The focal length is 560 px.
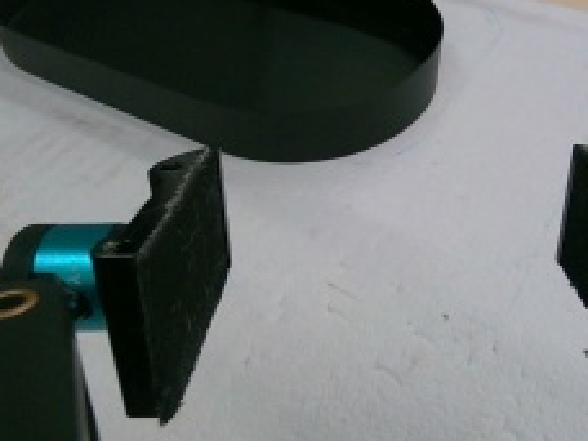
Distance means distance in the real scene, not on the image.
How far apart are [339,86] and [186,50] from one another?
10.2 cm

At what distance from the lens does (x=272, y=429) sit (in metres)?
0.181

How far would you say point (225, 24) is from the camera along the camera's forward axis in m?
0.365

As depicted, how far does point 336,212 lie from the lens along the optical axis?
24.3 centimetres

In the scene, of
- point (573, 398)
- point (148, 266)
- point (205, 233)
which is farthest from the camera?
point (573, 398)

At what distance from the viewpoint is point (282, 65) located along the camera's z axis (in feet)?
1.071

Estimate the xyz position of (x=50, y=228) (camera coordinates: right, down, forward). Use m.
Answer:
(-0.038, 0.001, 0.092)

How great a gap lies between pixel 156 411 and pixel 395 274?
147 mm

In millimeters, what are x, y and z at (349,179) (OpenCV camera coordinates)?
(26, -19, 257)

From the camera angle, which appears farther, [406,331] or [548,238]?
[548,238]

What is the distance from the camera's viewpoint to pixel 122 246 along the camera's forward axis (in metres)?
0.079

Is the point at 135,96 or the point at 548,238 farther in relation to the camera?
the point at 135,96

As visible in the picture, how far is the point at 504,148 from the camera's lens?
262 mm

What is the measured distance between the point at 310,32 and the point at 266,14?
0.040 metres

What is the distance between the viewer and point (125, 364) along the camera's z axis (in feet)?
0.267

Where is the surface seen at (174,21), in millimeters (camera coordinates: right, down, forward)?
(-77, -130, 374)

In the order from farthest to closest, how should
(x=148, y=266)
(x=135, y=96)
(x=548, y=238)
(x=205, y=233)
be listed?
(x=135, y=96) > (x=548, y=238) > (x=205, y=233) > (x=148, y=266)

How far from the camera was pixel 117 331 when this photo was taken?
0.079 metres

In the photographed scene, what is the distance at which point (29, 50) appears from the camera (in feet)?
1.059

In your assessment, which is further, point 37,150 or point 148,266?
point 37,150

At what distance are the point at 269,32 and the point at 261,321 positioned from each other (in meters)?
0.212

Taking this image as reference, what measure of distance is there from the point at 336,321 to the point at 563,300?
8.5 cm

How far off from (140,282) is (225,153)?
0.672 feet
